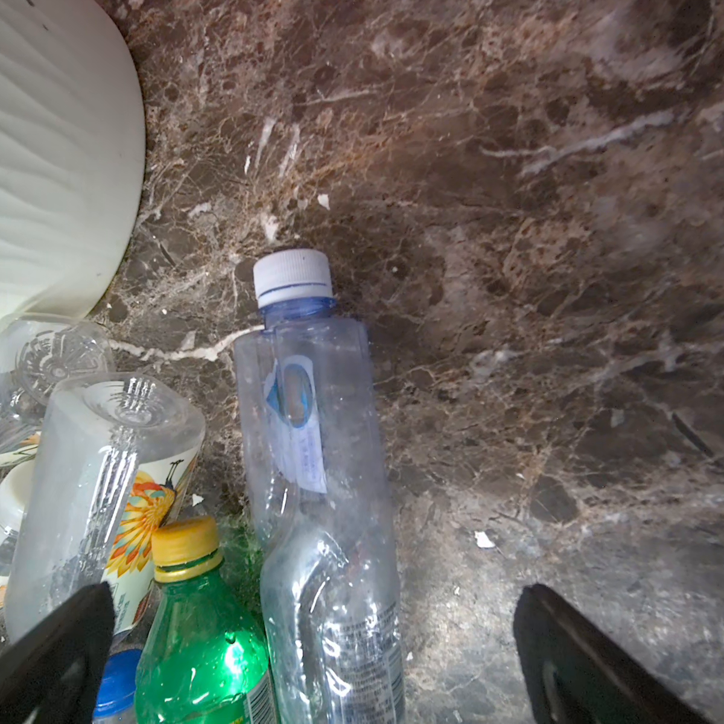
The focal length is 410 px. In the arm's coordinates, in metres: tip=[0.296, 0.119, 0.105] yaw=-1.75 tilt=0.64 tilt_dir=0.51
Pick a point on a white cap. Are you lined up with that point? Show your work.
White cap: pixel (289, 275)
Spot straight below the gripper: (393, 511)
Error right in the picture ~ -0.034 m
Error up in the picture ~ 0.086 m
Picture right, in the arm's axes = (cos(yaw), sin(yaw)) = (cos(-1.75), sin(-1.75)) = (-0.178, -0.984)
Picture up, in the arm's axes = (-sin(yaw), cos(yaw)) = (0.984, -0.178)
Move = error right * picture right + error up * picture up = -0.034 * (-0.178, -0.984) + 0.086 * (0.984, -0.178) = (0.091, 0.018) m
New position = tip + move = (0.296, 0.119) + (0.091, 0.018) = (0.387, 0.137) m
Distance to move = sqrt(0.091**2 + 0.018**2) = 0.093 m
Lined up (within 0.02 m)? 0.093 >= 0.02, so no
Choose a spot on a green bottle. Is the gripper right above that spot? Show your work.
Green bottle: pixel (201, 677)
Spot straight below the gripper: (393, 511)
Error right in the picture ~ -0.073 m
Error up in the picture ~ -0.067 m
Picture right, in the arm's axes = (cos(yaw), sin(yaw)) = (cos(-1.75), sin(-1.75)) = (-0.178, -0.984)
Picture up, in the arm's axes = (-sin(yaw), cos(yaw)) = (0.984, -0.178)
Move = error right * picture right + error up * picture up = -0.073 * (-0.178, -0.984) + (-0.067) * (0.984, -0.178) = (-0.053, 0.084) m
New position = tip + move = (0.296, 0.119) + (-0.053, 0.084) = (0.243, 0.203) m
Distance to move = sqrt((-0.053)**2 + 0.084**2) = 0.099 m
Lined up (within 0.02 m)? 0.099 >= 0.02, so no
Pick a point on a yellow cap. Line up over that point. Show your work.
Yellow cap: pixel (185, 541)
Spot straight below the gripper: (393, 511)
Error right in the picture ~ -0.088 m
Error up in the picture ~ -0.019 m
Picture right, in the arm's axes = (cos(yaw), sin(yaw)) = (cos(-1.75), sin(-1.75)) = (-0.178, -0.984)
Picture up, in the arm's axes = (-sin(yaw), cos(yaw)) = (0.984, -0.178)
Move = error right * picture right + error up * picture up = -0.088 * (-0.178, -0.984) + (-0.019) * (0.984, -0.178) = (-0.003, 0.090) m
New position = tip + move = (0.296, 0.119) + (-0.003, 0.090) = (0.293, 0.209) m
Distance to move = sqrt((-0.003)**2 + 0.090**2) = 0.090 m
Lined up already (within 0.02 m)? 0.090 >= 0.02, so no
